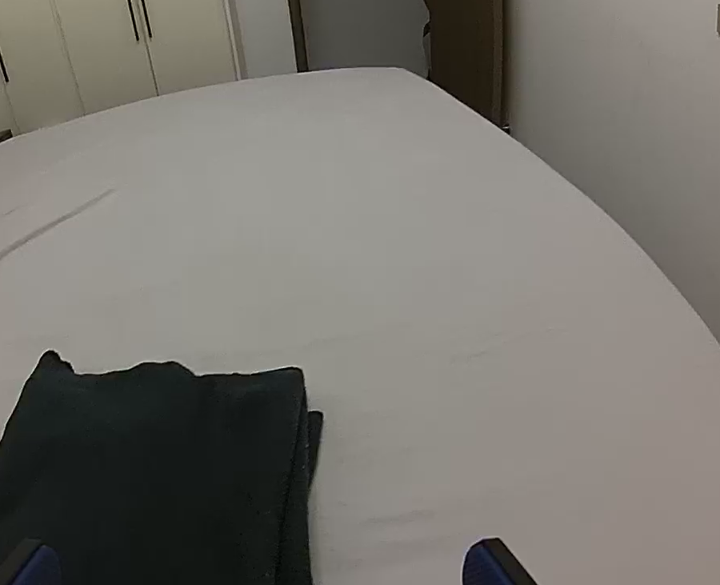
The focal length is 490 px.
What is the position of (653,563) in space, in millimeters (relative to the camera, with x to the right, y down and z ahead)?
(211, 162, 253)

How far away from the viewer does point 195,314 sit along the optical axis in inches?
18.17

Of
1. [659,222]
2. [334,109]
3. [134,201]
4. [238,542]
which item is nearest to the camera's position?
[238,542]

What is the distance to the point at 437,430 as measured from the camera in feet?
1.14

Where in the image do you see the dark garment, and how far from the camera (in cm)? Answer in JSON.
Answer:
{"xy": [155, 549], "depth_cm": 24.0}

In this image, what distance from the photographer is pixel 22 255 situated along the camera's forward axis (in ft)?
2.00

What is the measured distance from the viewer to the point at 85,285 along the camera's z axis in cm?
52.4

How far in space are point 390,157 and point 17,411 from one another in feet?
2.17

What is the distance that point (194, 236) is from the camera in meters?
0.60

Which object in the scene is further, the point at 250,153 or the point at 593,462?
the point at 250,153

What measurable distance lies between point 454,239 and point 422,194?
5.06 inches

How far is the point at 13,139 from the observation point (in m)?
1.39

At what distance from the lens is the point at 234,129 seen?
0.99m

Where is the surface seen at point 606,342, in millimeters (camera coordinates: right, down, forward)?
(237, 35, 428)

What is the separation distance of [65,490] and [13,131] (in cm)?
263.8

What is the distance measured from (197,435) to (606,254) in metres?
0.51

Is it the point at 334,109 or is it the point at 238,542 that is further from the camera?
the point at 334,109

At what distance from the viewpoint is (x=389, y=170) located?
2.455ft

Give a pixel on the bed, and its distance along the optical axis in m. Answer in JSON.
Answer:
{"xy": [419, 293], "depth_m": 0.487}
